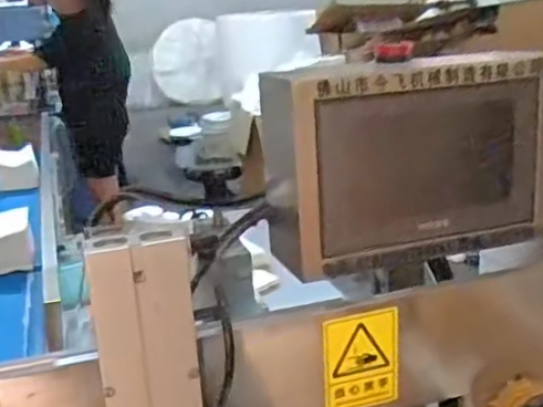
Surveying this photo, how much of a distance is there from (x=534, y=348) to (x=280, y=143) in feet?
2.43

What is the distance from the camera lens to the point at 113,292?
40.7cm

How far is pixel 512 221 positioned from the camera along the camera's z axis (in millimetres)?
606

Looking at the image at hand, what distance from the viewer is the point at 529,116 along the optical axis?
574 millimetres

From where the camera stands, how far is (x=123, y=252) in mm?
403

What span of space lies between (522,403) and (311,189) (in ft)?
0.80

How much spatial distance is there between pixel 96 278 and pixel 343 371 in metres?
0.21

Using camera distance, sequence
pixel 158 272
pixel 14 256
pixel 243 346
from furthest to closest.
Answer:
pixel 14 256
pixel 243 346
pixel 158 272

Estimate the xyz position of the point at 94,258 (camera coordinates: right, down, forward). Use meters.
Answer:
(-0.106, 0.033, 0.398)

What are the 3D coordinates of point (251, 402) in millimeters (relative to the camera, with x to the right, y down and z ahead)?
(-32, 322, 1083)

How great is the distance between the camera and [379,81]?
0.51m

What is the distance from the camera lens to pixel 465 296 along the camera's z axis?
1.11 m

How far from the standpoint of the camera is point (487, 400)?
56.4cm

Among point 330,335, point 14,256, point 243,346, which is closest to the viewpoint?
point 330,335

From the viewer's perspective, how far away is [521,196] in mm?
596

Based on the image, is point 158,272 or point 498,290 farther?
point 498,290

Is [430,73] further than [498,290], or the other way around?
[498,290]

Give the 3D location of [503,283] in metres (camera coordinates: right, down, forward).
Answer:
(0.373, 0.129, 1.080)

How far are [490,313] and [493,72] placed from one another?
65.2 cm

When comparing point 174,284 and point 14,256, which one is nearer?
point 174,284

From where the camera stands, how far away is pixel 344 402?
20.04 inches

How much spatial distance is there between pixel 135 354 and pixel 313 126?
0.681 feet

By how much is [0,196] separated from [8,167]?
0.353 feet
